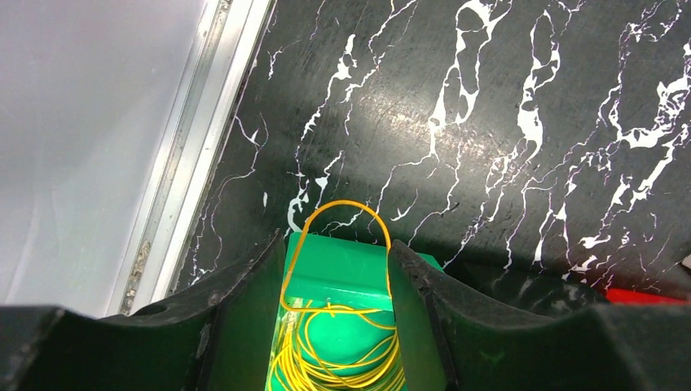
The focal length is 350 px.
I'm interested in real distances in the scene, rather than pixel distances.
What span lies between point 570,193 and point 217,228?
0.806ft

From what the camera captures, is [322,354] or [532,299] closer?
[532,299]

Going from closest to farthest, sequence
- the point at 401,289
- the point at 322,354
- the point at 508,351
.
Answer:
the point at 508,351
the point at 401,289
the point at 322,354

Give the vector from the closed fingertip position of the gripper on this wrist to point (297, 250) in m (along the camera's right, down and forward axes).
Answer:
(-0.021, 0.011, 0.047)

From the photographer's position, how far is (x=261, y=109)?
0.714ft

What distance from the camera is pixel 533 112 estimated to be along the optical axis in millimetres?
226

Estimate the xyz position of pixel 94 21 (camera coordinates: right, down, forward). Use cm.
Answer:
(-9.1, -6.6, 13.0)

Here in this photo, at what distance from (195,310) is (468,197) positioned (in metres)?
0.209

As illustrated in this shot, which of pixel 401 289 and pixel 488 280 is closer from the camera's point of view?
pixel 401 289

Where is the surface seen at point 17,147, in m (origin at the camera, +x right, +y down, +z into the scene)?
(-0.112, -0.018, 0.121)

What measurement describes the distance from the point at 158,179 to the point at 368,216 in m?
0.143

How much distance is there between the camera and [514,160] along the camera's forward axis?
23.5cm

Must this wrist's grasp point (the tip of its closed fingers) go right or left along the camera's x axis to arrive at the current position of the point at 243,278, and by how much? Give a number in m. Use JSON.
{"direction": "left", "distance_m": 0.023}

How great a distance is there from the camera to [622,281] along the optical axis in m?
0.267

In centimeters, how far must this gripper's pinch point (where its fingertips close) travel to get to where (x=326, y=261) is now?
4.8

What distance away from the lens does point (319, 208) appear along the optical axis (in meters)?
0.237

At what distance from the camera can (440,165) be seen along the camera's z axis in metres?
0.233

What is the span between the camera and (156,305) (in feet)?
0.245

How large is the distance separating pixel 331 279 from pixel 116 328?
13.9cm

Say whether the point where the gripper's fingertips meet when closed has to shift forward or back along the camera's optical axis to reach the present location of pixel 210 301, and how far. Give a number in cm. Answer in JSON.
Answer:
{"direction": "back", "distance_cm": 7.3}

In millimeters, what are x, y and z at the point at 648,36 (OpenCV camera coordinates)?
(192, -101, 216)

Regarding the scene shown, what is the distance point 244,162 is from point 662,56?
0.894ft

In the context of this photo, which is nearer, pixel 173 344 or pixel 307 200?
pixel 173 344

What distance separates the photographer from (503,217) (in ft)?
0.809

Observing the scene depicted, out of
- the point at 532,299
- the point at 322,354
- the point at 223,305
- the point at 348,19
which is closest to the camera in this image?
the point at 223,305

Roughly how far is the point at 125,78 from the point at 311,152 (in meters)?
0.108

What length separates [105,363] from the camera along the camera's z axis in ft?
0.133
